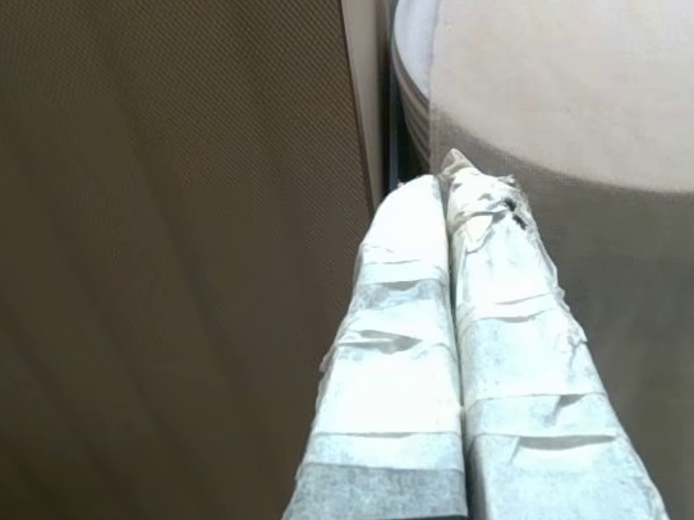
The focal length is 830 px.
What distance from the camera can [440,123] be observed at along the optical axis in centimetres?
36.5

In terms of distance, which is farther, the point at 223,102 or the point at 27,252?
the point at 27,252

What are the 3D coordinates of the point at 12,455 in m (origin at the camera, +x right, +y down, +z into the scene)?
(-0.177, 0.103, 0.442)

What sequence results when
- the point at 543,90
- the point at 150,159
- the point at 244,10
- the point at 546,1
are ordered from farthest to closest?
the point at 546,1 > the point at 543,90 > the point at 150,159 > the point at 244,10

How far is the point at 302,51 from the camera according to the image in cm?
25.3

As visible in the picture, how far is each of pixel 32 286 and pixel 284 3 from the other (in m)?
0.17

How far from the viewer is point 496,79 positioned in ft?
1.22

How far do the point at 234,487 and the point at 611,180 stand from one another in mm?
267

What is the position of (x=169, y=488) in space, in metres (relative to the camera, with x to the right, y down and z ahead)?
(-0.099, 0.127, 0.464)

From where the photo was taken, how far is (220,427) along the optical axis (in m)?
0.42

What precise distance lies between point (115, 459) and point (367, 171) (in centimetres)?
24.0

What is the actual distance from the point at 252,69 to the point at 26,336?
180 millimetres

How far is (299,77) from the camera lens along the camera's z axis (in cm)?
25.9

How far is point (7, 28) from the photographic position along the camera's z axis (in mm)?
250

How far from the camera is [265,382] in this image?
0.39 m

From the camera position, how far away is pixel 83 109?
0.27m

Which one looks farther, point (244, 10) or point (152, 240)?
point (152, 240)

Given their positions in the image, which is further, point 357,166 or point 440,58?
point 440,58

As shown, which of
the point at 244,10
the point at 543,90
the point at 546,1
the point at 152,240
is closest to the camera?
the point at 244,10

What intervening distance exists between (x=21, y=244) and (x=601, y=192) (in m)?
0.23

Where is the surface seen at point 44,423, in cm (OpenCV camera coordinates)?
(-15.1, 8.2, 41.7)

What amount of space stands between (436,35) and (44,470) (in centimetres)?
31.2

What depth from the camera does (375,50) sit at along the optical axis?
1.110ft
